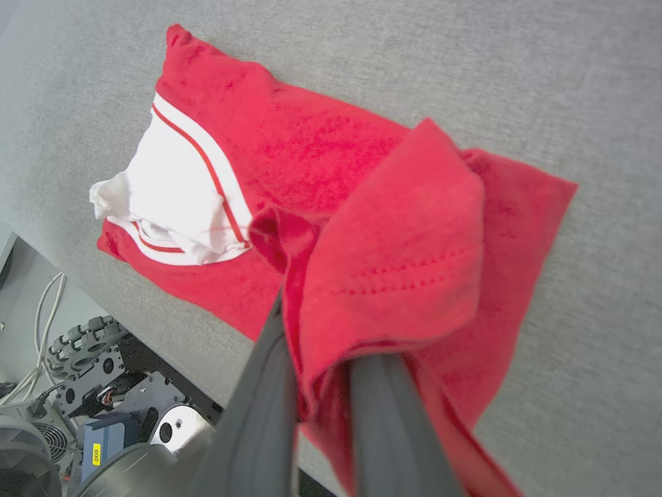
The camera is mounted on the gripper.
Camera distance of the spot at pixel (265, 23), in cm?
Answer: 25.1
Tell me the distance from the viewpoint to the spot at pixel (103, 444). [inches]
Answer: 18.4
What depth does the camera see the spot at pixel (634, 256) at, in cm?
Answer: 15.3
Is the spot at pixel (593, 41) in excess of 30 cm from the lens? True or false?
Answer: false
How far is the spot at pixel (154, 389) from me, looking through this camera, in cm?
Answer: 50.7
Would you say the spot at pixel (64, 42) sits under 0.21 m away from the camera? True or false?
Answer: false
